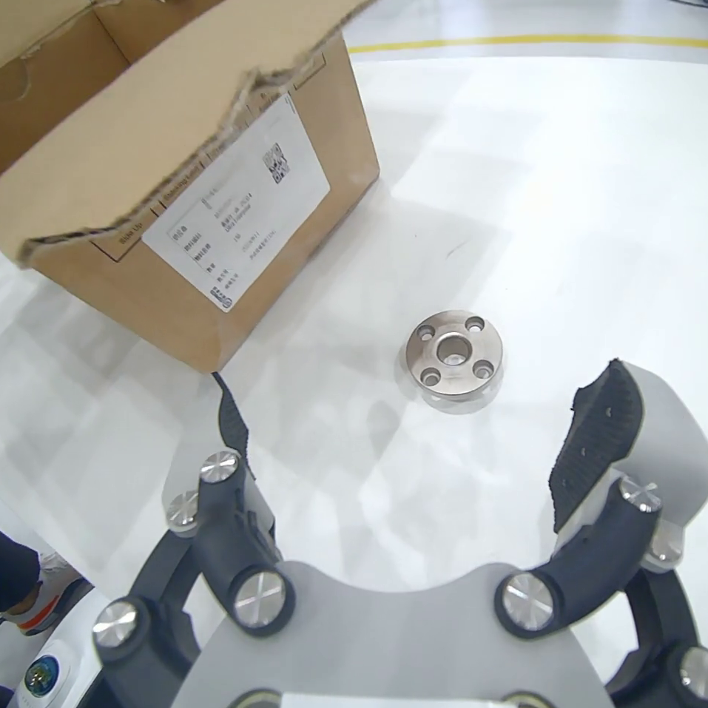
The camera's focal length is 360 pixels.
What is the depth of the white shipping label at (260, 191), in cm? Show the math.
Physical span ≈ 12.5 cm
Edge pixels: (182, 276), (309, 139)
Span in pixels = √((309 - 182)² + (276 - 139)²) = 187 px
Distance = focal length · physical span / span in pixels = 360 · 12.5 / 187 = 24.1 cm
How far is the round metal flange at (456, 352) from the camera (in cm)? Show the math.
Physical span ≈ 5.7 cm
Edge pixels: (408, 369), (500, 338)
Span in pixels = √((500 - 408)² + (369 - 338)²) = 97 px
Distance = focal length · physical span / span in pixels = 360 · 5.7 / 97 = 21.2 cm
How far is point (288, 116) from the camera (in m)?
0.22
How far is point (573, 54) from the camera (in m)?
1.52
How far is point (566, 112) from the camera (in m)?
0.32
